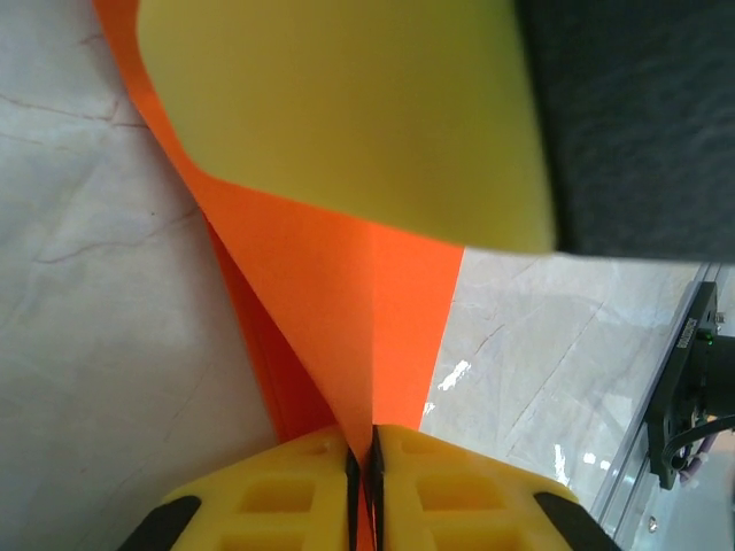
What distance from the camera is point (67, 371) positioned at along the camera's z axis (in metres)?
0.061

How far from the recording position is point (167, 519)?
5.7 cm

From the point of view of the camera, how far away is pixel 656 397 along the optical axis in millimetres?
292

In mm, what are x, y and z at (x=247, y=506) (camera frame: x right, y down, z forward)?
(-16, 33, 65)

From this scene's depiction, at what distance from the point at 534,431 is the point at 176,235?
15.1 centimetres

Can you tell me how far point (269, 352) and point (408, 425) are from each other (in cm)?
4.8

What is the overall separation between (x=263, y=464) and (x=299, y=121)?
57 millimetres

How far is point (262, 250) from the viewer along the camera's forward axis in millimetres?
78

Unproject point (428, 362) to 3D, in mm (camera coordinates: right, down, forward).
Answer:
(18, 22, 116)

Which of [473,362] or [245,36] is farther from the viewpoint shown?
[473,362]

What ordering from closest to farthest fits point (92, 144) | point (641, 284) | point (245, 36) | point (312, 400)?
1. point (245, 36)
2. point (92, 144)
3. point (312, 400)
4. point (641, 284)

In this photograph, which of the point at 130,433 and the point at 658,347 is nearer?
the point at 130,433

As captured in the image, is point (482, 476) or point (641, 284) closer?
point (482, 476)

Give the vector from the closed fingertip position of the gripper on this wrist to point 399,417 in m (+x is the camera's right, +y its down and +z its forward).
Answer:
(0.008, -0.001, 0.017)

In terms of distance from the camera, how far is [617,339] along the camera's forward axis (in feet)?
0.774

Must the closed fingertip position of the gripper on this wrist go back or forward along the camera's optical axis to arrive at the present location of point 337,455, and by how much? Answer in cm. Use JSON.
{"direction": "back", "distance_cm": 1.9}

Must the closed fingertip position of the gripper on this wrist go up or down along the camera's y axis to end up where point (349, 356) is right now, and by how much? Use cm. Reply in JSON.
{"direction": "up", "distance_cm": 1.9}

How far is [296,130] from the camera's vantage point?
35 mm

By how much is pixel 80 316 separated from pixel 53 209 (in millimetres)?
15

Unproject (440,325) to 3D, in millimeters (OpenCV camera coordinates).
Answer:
(21, 13, 118)

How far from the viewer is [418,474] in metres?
0.068

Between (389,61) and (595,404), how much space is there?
233 mm

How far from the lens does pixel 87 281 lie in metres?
0.062

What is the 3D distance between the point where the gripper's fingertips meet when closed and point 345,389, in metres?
0.014

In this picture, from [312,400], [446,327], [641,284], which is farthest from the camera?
[641,284]

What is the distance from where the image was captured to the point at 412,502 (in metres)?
0.061
